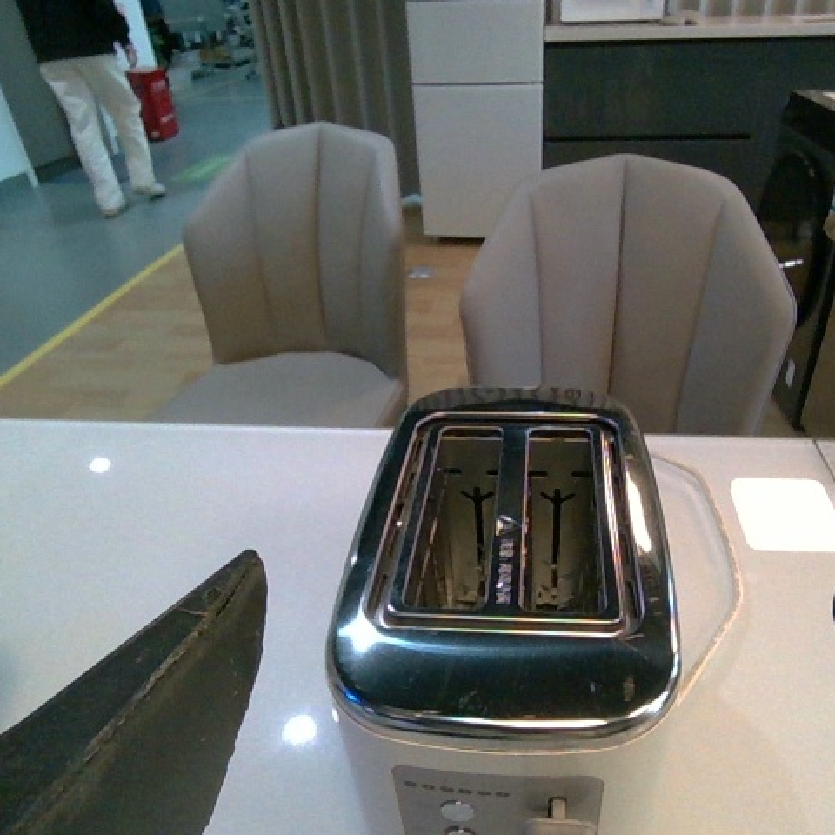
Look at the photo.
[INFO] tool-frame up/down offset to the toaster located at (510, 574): 0.15 meters down.
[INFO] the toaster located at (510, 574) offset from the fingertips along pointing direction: 0.17 meters.
